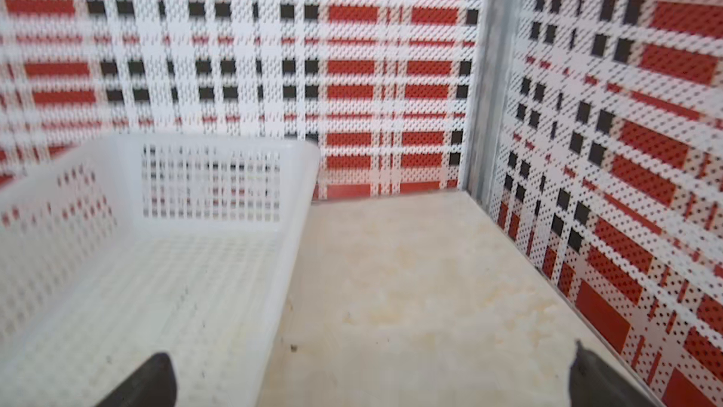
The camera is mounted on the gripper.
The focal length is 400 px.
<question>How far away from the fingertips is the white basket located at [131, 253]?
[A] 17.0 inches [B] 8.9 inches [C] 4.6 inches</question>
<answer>A</answer>
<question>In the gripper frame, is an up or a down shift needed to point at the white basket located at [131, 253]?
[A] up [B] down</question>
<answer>B</answer>
